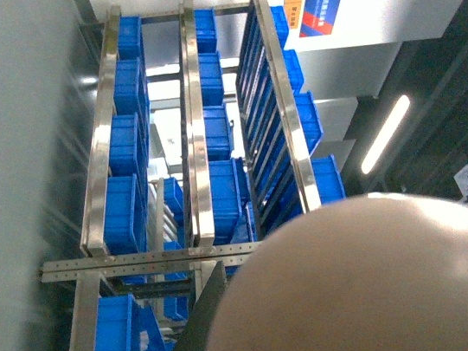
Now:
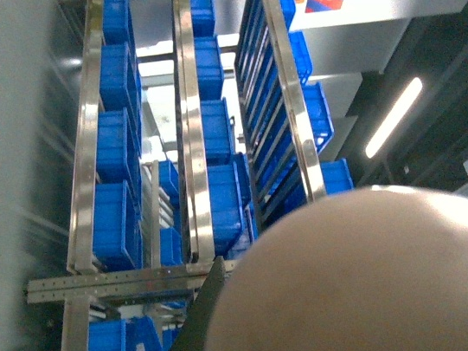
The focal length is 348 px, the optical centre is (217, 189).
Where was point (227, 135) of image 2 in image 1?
[226, 135]
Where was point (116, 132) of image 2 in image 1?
[127, 132]
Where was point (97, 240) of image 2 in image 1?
[108, 224]
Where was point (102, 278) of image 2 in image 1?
[111, 260]
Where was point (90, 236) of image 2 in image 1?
[102, 220]
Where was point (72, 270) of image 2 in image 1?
[84, 251]
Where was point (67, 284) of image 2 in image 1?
[78, 266]
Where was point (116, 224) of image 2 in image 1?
[125, 210]
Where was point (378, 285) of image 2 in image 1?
on the gripper
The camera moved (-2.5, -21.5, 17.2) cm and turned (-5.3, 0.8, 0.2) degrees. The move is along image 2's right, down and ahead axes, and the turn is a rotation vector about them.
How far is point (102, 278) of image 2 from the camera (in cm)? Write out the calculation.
Same point in image 1: (111, 260)
Lens distortion: small
Without the rotation = (111, 260) rotated by (5.3, -0.8, -0.2) degrees = (107, 228)
Disparity in y = 228 - 278 = -50 px
Pixels from centre = 228 - 189 = 39 px
Depth = (focal length * move down - pixels from centre * move ahead) / disparity = (348 * (-21.5) - 39 * 17.2) / (-50) = (-7482 - 670.8) / (-50) = -8152.8 / (-50) = 163.1 cm
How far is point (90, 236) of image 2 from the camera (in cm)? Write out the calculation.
Same point in image 1: (102, 220)
Lens distortion: small
Without the rotation = (102, 220) rotated by (5.3, -0.8, -0.2) degrees = (97, 188)
Disparity in y = 188 - 236 = -48 px
Pixels from centre = 188 - 189 = -1 px
Depth = (focal length * move down - pixels from centre * move ahead) / disparity = (348 * (-21.5) - (-1) * 17.2) / (-48) = (-7482 - (-17.2)) / (-48) = -7464.8 / (-48) = 155.5 cm
